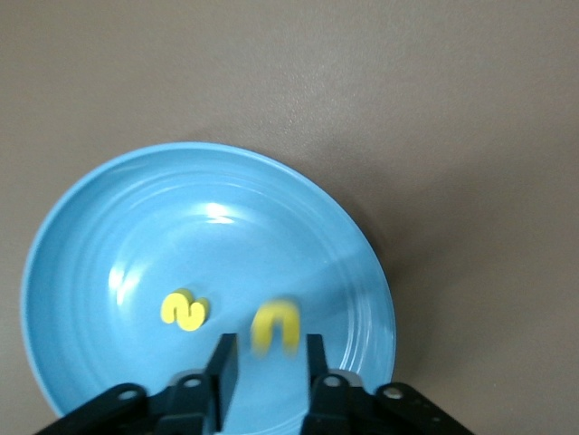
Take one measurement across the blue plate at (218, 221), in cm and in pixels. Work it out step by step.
Actual span ≈ 18.8 cm
Opposite edges: (26, 266), (391, 308)
Apparent span = √((391 - 26)² + (308 - 266)²) = 367 px
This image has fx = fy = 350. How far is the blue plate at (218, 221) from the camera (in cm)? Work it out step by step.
Depth = focal length × actual span / apparent span = 350 × 18.8 / 367 = 17.9 cm
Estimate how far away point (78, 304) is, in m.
0.201
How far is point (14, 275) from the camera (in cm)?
21.4
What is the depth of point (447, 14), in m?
0.167
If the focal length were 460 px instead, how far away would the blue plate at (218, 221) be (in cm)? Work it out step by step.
Depth = focal length × actual span / apparent span = 460 × 18.8 / 367 = 23.6 cm
